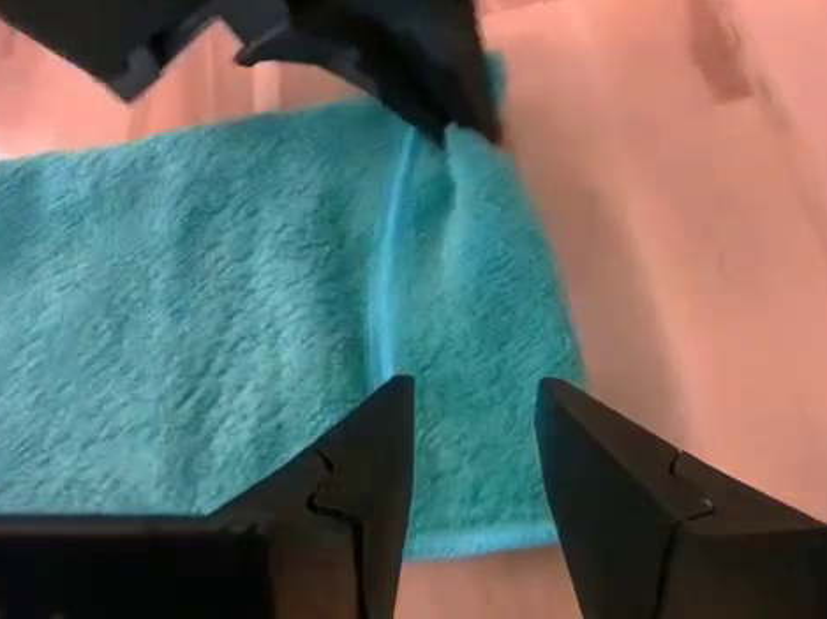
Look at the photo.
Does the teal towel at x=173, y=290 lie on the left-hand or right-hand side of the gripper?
left

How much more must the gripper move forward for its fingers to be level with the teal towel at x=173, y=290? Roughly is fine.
approx. 0.08 m

